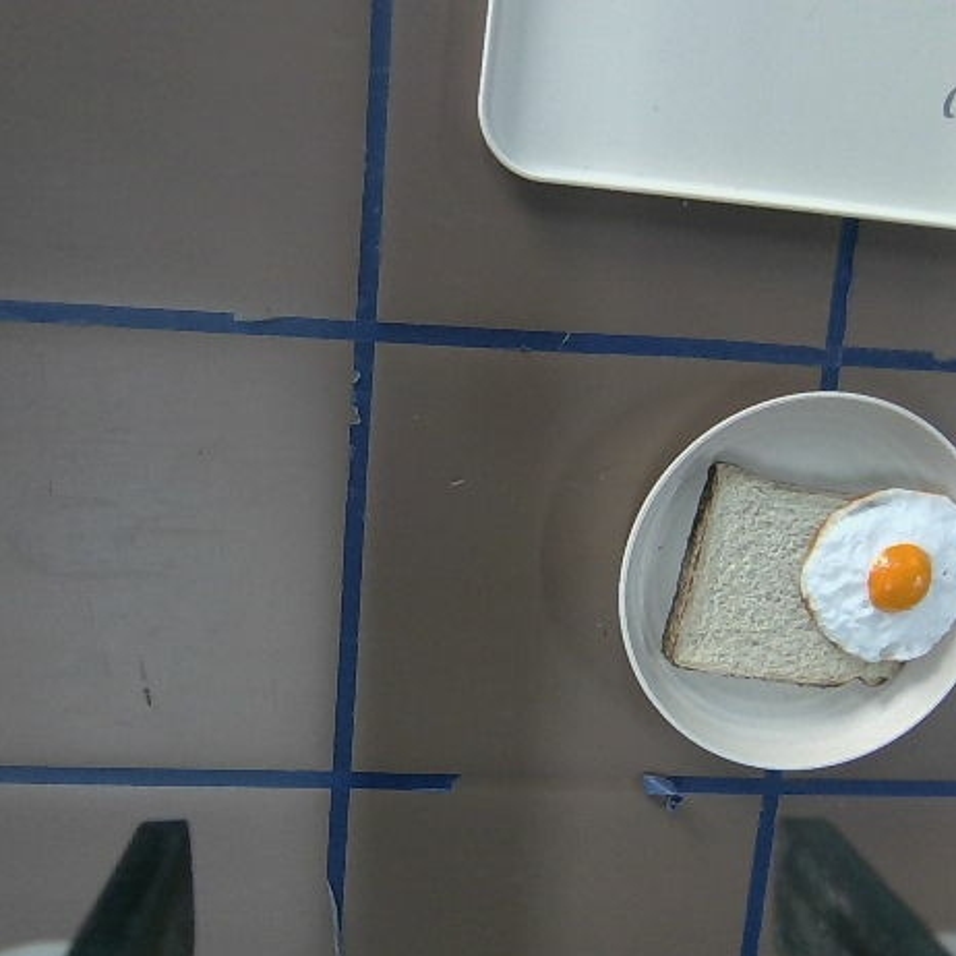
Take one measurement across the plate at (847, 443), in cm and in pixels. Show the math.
True span ≈ 19.9 cm
Edge pixels: (807, 394), (807, 768)
Span in the image = 768 - 394 = 374 px
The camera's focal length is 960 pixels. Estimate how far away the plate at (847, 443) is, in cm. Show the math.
Depth = focal length * true span / span in the image = 960 * 19.9 / 374 = 51.1 cm
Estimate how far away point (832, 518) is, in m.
0.487
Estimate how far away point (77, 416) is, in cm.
47.2
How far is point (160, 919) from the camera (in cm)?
12.8
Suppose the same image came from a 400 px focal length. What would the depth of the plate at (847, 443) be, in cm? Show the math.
Depth = focal length * true span / span in the image = 400 * 19.9 / 374 = 21.3 cm
